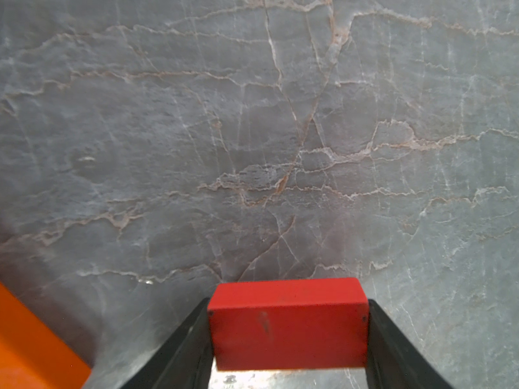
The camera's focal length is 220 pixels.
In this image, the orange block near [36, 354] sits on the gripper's left.
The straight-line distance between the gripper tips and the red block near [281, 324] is sixteen millimetres.
